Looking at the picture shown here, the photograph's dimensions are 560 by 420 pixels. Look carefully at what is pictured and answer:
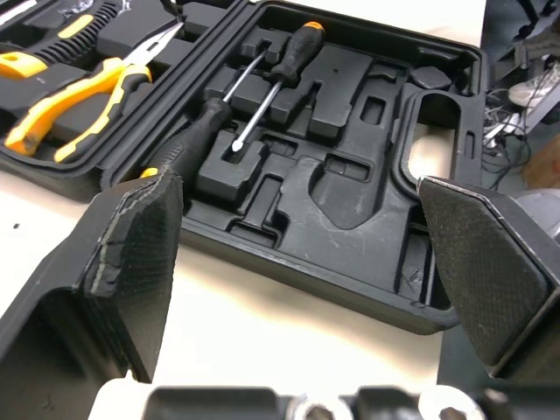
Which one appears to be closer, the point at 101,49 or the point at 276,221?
the point at 276,221

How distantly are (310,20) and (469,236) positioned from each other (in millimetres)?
264

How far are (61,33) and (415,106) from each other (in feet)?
0.84

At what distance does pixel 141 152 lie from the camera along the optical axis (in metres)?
0.20

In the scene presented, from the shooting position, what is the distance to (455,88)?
256 millimetres

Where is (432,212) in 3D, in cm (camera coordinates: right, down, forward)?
(4.2, 0.1, 9.4)

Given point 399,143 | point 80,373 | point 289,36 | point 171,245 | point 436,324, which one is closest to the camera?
point 80,373

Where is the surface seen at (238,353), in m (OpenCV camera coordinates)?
(-0.020, 0.069, 0.165)

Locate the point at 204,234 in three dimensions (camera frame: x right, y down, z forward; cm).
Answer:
(-3.8, 1.3, 17.2)

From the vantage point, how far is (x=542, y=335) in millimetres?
59

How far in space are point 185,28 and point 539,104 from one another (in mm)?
1318

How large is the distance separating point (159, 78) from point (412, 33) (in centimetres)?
19.5

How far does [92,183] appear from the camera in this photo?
7.52 inches

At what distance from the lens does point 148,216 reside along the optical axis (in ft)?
0.23

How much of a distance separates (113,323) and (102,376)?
0.01 metres

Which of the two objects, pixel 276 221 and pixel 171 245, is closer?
pixel 171 245

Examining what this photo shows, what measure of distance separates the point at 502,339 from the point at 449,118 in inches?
8.30

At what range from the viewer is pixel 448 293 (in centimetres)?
8.6

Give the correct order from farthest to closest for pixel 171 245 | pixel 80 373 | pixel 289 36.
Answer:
pixel 289 36
pixel 171 245
pixel 80 373

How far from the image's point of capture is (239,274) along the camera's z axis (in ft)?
0.62

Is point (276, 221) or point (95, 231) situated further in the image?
point (276, 221)

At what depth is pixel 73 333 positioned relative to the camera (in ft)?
0.19

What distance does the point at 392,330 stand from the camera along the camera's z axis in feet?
0.57
